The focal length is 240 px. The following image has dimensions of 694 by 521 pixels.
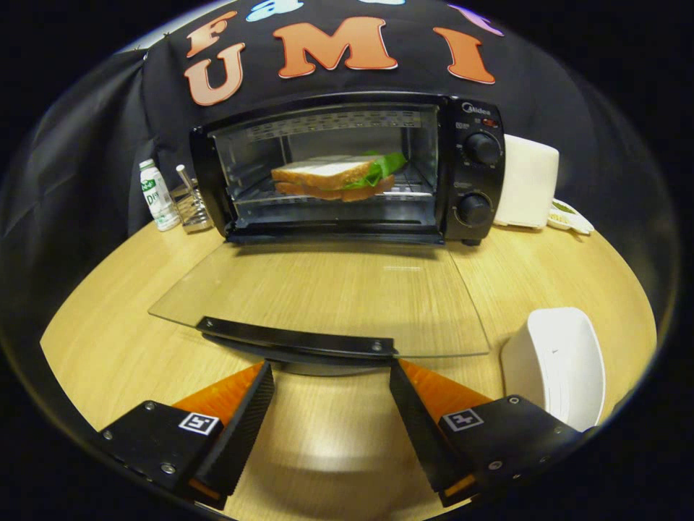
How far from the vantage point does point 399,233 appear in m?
0.255

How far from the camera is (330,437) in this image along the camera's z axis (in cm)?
11.4

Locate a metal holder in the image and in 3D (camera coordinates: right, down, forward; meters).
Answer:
(191,206), at (-0.285, -0.119, 0.362)

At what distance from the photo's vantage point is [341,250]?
28.7cm

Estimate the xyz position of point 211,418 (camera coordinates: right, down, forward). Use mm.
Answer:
(-53, 73, 62)

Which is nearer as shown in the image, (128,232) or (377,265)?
(377,265)

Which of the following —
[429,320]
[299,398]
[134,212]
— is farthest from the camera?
[134,212]

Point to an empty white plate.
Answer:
(557, 365)

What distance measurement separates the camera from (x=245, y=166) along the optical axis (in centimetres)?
27.8

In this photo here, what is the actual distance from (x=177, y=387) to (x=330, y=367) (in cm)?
14.1

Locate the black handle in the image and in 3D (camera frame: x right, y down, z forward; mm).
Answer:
(296, 339), at (-33, 60, 148)

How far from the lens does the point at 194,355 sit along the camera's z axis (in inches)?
6.50

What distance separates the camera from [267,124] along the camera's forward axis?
0.830 ft

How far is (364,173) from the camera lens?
0.699 ft

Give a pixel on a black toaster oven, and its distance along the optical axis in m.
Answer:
(351, 170), 0.209 m

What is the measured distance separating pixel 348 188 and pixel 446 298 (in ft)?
0.494

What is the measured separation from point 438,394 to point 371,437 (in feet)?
0.214

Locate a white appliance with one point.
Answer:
(528,184)

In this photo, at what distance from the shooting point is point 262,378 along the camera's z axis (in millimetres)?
118

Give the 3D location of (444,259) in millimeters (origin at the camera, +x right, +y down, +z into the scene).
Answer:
(113, -2, 259)

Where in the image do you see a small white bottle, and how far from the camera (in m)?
(157, 194), 0.354 m

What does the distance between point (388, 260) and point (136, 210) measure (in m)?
0.989

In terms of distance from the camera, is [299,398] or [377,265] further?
[377,265]
